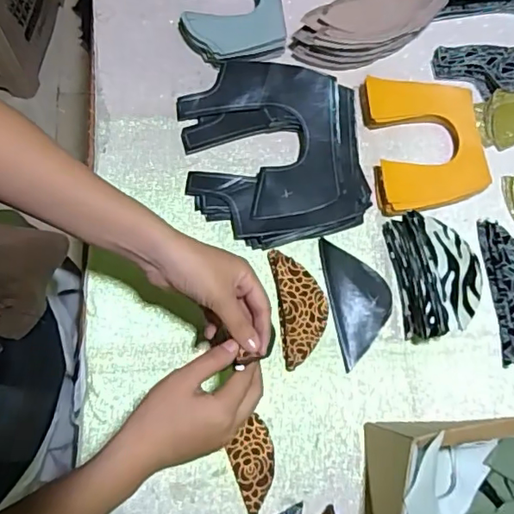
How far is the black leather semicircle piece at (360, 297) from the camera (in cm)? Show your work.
Edge pixels: (321, 238), (351, 370)
Physical span: about 14.3 cm
Span in the image = sqrt((351 - 321)^2 + (370 - 238)^2) = 135 px
Focal length: about 530 px
Depth = focal length * physical span / span in the image = 530 * 14.3 / 135 = 56.1 cm
